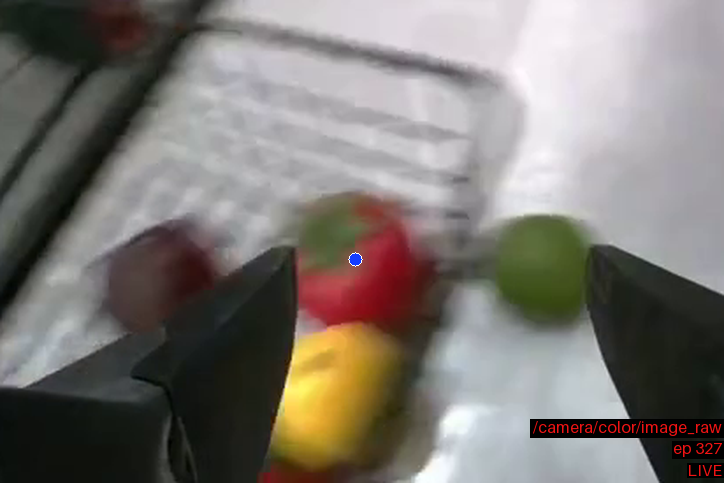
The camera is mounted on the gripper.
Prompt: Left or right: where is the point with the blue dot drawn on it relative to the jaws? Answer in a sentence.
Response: In this image, the point with the blue dot drawn on it sits on the gripper's left.

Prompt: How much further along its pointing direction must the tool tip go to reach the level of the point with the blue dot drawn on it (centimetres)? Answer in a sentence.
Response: Looking down the gripper's axis, the fingertips are behind the point with the blue dot drawn on it by 11.8 cm.

